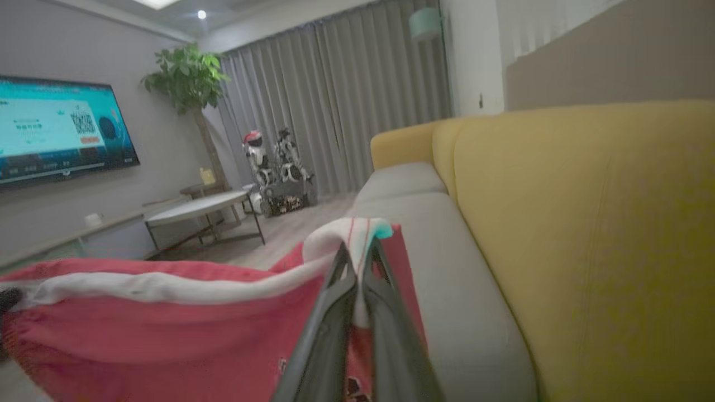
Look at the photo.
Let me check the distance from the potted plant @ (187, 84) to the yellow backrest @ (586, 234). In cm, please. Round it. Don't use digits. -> Three hundred fifty-nine centimetres.
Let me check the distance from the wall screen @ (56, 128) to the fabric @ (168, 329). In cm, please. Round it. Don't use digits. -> Two hundred seventy-seven centimetres.
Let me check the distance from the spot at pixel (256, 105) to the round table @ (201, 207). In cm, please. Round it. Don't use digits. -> Two hundred twenty-two centimetres.
